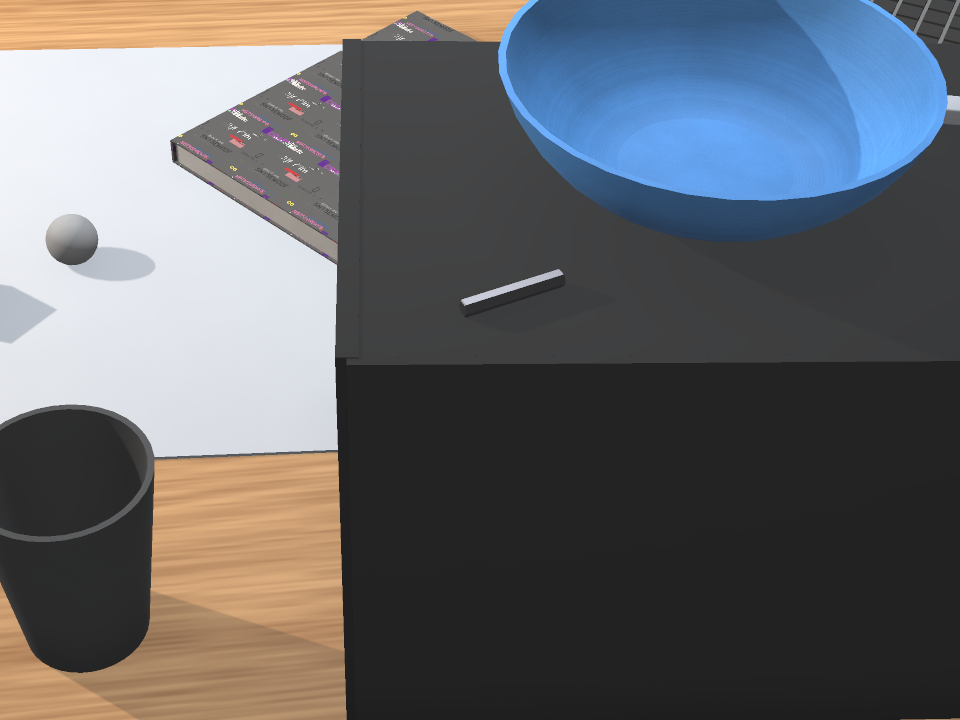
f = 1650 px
Of the spot at pixel 881,159 and the ball at pixel 71,239, the more remote from the camera is the ball at pixel 71,239.
The distance of the ball at pixel 71,239 from the bowl at pixel 723,107 is about 41.5 cm.
The distance from the spot at pixel 851,504 to the cup at pixel 90,570 is 31.5 cm.
Measured from the camera, the cup at pixel 90,570 sits behind the spot at pixel 505,353 by 10.4 cm.
